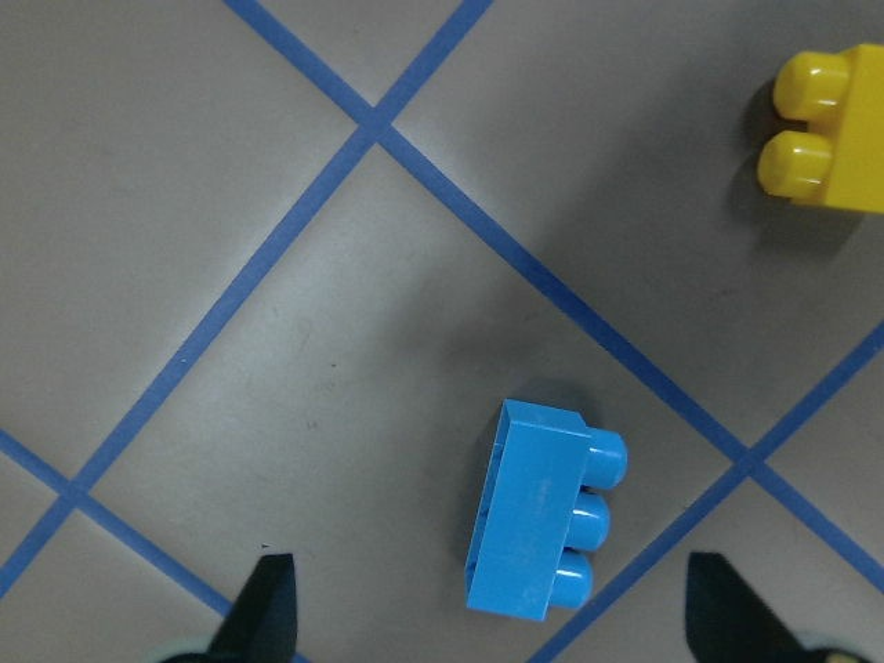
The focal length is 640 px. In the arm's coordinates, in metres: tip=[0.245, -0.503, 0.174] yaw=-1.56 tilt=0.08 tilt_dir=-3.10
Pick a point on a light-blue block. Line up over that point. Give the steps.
Light-blue block: at (539, 517)
Spot straight below the gripper: (472, 392)
Error right in the picture ≈ 0.028 m
Error up in the picture ≈ -0.050 m
Picture right, in the arm's axes = (cos(yaw), sin(yaw)) = (cos(-1.56), sin(-1.56)) = (0.011, -1.000)
Picture up, in the arm's axes = (-sin(yaw), cos(yaw)) = (1.000, 0.011)
Move = error right · picture right + error up · picture up = 0.028 · (0.011, -1.000) + (-0.050) · (1.000, 0.011) = (-0.050, -0.029) m
Target = tip + move = (0.245, -0.503) + (-0.050, -0.029) = (0.195, -0.532) m
Length of the move = √((-0.050)² + (-0.029)²) = 0.058 m
Lined up before the move (within 0.02 m)? 0.058 ≥ 0.02, so no
